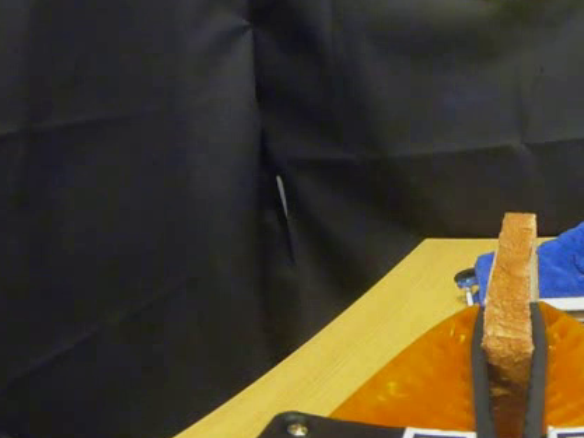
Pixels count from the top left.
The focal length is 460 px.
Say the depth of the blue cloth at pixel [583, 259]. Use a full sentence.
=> Looking through the camera, the blue cloth at pixel [583, 259] is about 430 mm away.
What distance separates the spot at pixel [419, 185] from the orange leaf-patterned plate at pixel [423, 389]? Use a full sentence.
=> Measured in 3D, the distance from the spot at pixel [419, 185] to the orange leaf-patterned plate at pixel [423, 389] is 738 mm.
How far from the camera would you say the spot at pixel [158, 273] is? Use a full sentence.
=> The camera sees the spot at pixel [158, 273] at a depth of 869 mm.
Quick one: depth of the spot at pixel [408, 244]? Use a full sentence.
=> In this image, the depth of the spot at pixel [408, 244] is roughly 871 mm.
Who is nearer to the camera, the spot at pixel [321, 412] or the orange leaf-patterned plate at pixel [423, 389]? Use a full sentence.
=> Between the spot at pixel [321, 412] and the orange leaf-patterned plate at pixel [423, 389], the one closer to the camera is the orange leaf-patterned plate at pixel [423, 389].
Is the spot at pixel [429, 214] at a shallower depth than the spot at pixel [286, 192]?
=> yep
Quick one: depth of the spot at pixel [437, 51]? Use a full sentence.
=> Measured from the camera, the spot at pixel [437, 51] is 675 mm away.
